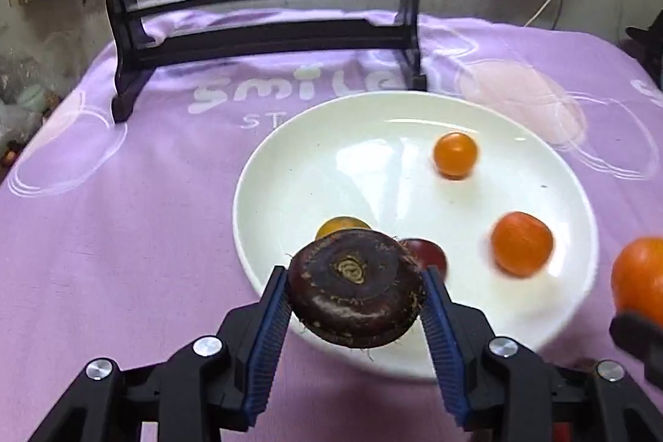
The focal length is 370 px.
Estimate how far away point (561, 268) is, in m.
0.220
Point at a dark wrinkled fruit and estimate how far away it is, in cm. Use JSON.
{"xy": [358, 290], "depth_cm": 10.3}
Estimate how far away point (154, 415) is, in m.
0.063
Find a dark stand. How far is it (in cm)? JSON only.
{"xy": [139, 55], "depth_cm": 38.3}
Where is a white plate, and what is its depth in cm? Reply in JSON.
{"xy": [358, 156], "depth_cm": 30.6}
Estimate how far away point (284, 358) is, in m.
0.194
